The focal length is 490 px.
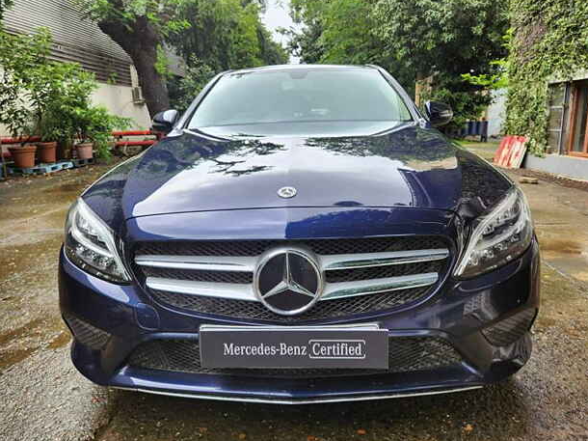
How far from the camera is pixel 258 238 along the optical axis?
4.76 ft

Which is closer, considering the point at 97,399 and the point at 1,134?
the point at 97,399

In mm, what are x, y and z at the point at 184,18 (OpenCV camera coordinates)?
(-4039, -7436, 18135)

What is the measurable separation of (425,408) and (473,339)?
431mm

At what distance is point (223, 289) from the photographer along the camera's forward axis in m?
1.49

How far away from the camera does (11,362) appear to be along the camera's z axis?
2.23m

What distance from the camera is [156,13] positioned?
13.6 metres

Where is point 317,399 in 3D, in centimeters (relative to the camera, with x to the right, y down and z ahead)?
(7, 53, 146)

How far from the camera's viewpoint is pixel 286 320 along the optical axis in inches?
57.5

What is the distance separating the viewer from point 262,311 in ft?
4.86

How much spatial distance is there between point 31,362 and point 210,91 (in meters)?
1.81

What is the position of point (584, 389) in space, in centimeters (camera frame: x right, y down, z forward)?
(112, 65, 191)

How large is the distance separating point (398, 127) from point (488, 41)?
15812 mm

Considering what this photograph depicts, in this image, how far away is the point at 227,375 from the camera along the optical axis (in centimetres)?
153

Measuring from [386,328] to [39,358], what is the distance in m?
1.68

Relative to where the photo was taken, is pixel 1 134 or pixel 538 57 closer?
pixel 538 57

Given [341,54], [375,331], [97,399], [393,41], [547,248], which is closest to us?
[375,331]

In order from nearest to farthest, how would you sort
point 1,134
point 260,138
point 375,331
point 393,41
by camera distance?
1. point 375,331
2. point 260,138
3. point 1,134
4. point 393,41

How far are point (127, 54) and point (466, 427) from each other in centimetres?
1599

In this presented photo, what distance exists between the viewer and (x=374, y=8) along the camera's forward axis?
1840cm

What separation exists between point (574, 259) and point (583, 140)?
5159 mm

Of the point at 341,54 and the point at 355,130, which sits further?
the point at 341,54

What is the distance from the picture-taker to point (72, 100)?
9.41 meters
